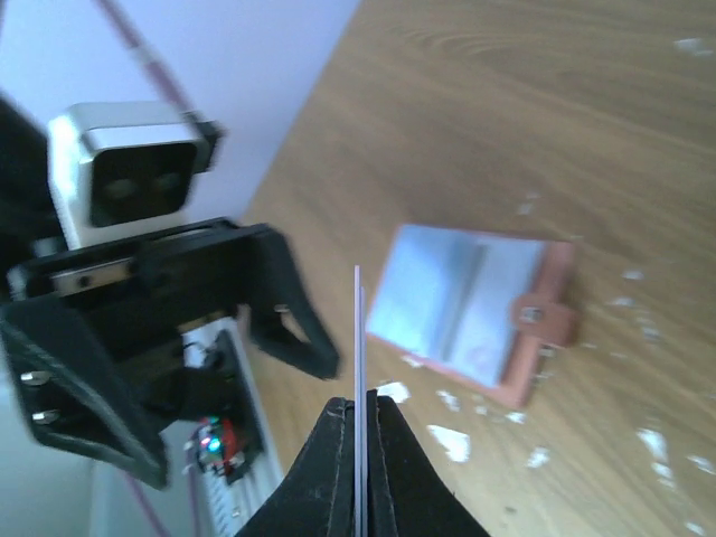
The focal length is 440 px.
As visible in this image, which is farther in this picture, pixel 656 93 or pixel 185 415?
pixel 185 415

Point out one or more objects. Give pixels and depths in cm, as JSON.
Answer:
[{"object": "salmon-pink card holder", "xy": [470, 313], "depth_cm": 29.2}]

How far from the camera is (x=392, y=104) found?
1.499 ft

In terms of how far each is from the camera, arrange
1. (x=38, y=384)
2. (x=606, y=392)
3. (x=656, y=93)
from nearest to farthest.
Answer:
(x=38, y=384) < (x=606, y=392) < (x=656, y=93)

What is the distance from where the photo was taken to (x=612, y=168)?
258 millimetres

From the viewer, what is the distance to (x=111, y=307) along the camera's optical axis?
0.20 metres

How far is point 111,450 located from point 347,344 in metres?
0.25

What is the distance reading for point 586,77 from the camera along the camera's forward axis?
0.29m

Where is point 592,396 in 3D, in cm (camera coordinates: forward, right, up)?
(23.0, 12.3, -6.7)

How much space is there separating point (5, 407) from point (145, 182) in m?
0.85

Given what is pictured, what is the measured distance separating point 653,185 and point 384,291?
0.653 feet

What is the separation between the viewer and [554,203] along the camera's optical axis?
11.05 inches

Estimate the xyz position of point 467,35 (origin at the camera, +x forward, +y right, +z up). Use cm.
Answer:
(39.6, 9.8, 21.5)

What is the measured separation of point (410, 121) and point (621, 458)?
0.33m

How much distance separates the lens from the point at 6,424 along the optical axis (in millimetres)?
786

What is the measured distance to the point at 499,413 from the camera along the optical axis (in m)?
0.27

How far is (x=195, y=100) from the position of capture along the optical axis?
609 mm

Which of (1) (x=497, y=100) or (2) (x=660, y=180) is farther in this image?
(1) (x=497, y=100)
